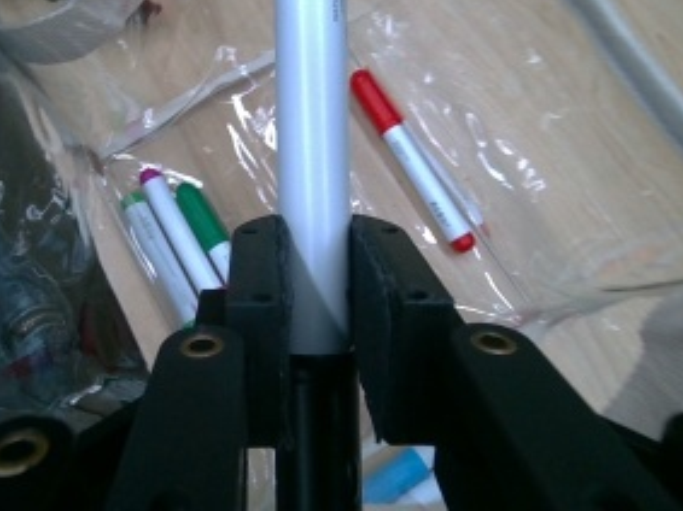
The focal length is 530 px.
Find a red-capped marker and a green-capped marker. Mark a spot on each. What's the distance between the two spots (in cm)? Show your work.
Red-capped marker: at (368, 92), depth ≈ 34.3 cm
Green-capped marker: at (201, 215), depth ≈ 32.0 cm
Gap across the image ≈ 13.3 cm
Depth gap = 34.3 - 32.0 = 2.3 cm
Distance = √(gap across the image² + depth gap²) = √(13.3² + 2.3²) = 13.5 cm
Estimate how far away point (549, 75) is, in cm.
36.2
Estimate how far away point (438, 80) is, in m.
0.36
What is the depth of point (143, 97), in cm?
35.6
